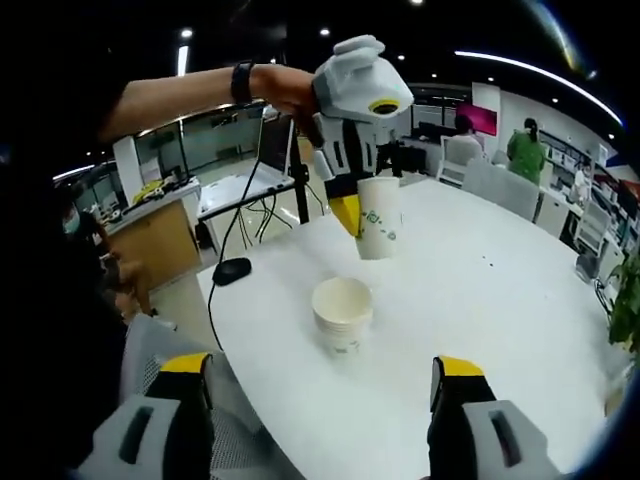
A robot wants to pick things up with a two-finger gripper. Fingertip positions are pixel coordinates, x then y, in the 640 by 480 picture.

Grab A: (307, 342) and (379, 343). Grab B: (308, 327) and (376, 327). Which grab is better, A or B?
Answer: B

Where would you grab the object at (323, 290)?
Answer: [[308, 313], [372, 330]]

